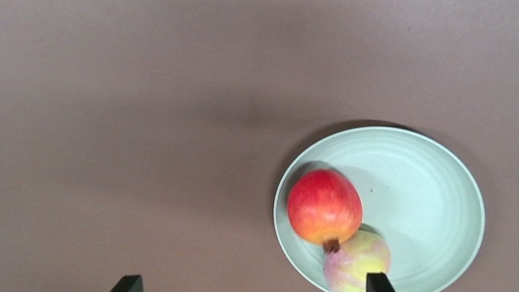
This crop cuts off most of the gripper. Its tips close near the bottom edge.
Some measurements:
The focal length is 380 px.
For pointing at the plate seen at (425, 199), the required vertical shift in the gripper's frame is down.
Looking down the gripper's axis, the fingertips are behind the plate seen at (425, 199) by 9.5 in.
